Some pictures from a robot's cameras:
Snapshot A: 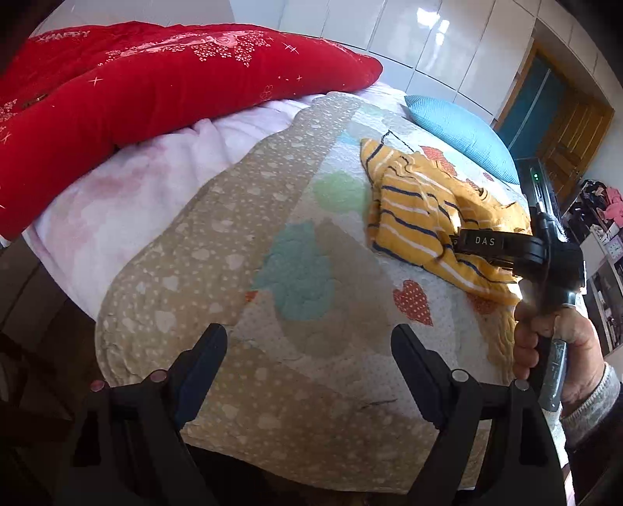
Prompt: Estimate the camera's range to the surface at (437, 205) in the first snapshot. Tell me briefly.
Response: 254 mm.

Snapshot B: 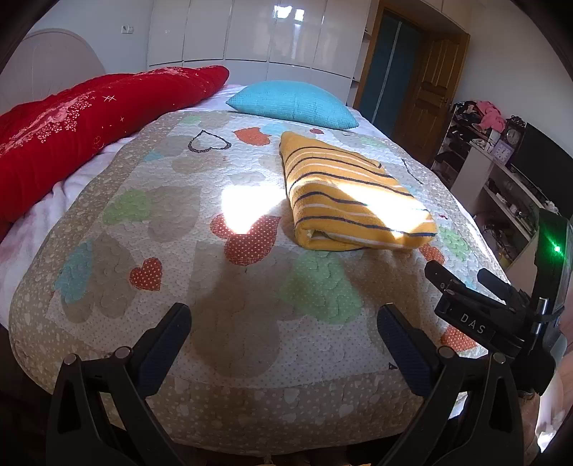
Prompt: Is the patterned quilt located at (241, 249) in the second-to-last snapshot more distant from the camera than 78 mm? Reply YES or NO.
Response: YES.

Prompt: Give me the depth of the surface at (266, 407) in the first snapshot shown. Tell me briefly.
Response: Roughly 130 mm.

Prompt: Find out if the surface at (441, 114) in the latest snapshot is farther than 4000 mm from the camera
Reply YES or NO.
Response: NO.

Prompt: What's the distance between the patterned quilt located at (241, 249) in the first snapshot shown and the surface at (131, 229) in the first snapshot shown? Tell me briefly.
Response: Estimated: 106 mm.

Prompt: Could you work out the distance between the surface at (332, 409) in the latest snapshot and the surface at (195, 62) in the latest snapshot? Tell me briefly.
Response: approx 2488 mm

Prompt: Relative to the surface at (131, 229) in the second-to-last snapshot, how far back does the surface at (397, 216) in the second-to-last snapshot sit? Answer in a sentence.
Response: Depth difference is 53 mm.

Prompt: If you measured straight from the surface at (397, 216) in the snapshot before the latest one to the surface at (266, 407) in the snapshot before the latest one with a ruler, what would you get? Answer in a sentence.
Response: My estimate is 199 mm.

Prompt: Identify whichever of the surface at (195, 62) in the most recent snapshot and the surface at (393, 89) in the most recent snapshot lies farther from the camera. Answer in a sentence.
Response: The more distant is the surface at (393, 89) in the most recent snapshot.

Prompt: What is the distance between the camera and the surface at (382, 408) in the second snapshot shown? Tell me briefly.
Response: About 146 mm from the camera.

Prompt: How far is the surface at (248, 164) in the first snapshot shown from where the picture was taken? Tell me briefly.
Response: 262 mm.

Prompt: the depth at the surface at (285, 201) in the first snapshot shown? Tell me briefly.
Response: Maybe 230 mm.

